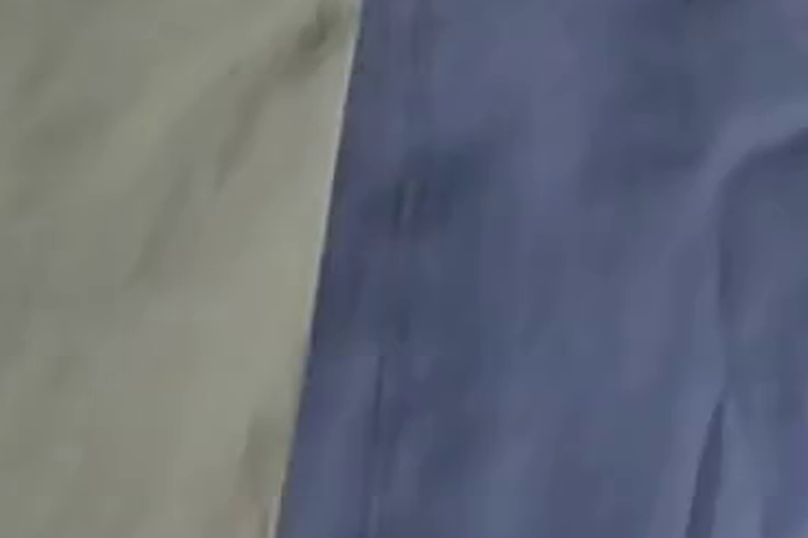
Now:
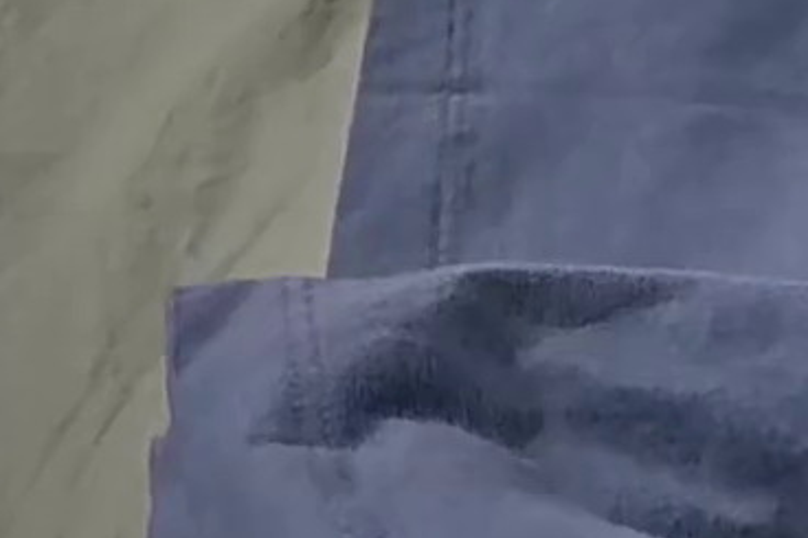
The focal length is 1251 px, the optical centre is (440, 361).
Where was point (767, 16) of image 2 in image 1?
[644, 90]
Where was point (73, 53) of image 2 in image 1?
[123, 40]
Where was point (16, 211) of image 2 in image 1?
[79, 149]
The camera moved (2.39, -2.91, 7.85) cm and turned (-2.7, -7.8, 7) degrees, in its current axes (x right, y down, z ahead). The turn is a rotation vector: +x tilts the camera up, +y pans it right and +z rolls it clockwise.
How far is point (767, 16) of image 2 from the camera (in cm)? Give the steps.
Match in image 1: (644, 90)
Lens distortion: too large to triangulate
Estimated depth ~ 23.7 cm
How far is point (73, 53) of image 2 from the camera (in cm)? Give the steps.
Match in image 1: (123, 40)
Lens distortion: too large to triangulate
Estimated depth ~ 24.2 cm
